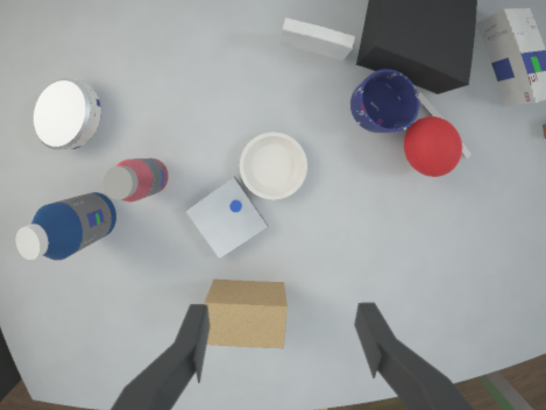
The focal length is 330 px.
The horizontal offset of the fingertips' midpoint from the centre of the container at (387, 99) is 0.173 m.
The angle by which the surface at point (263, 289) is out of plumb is 0°.
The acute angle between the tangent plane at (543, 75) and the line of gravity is 90°.
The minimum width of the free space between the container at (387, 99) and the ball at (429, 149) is 0.005 m.
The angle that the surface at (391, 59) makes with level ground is 90°.
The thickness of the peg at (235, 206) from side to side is 0.013 m.
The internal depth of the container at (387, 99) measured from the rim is 0.039 m.
